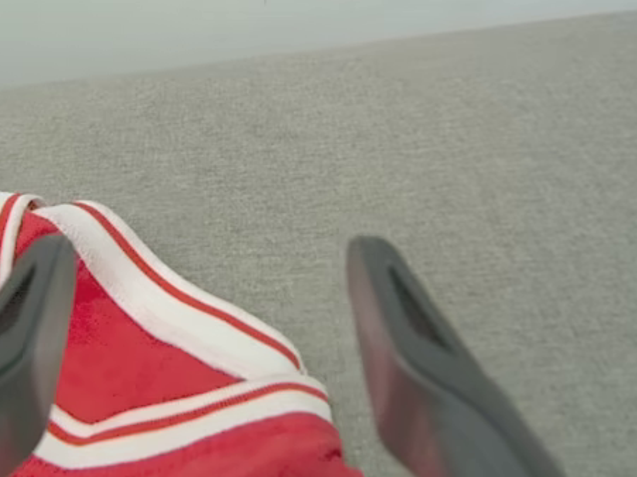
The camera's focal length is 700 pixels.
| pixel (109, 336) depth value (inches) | 9.1 |
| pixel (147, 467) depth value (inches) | 7.3 |
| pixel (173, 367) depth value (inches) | 8.5 |
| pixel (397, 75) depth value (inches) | 14.7 |
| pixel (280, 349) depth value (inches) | 8.5 |
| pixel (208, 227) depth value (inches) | 11.0 |
